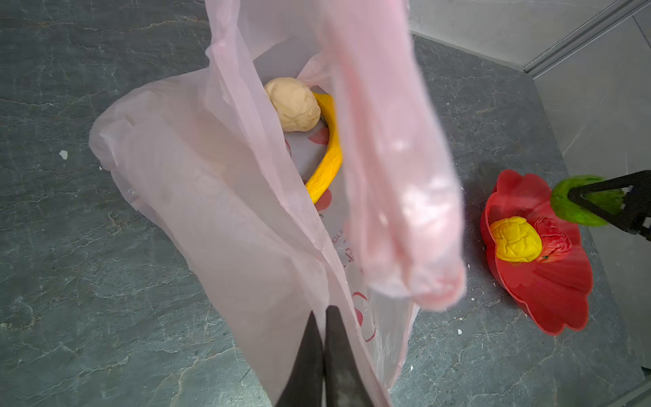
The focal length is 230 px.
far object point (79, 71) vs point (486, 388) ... Point (486, 388).
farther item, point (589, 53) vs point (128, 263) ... Point (589, 53).
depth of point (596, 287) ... 19.5 inches.
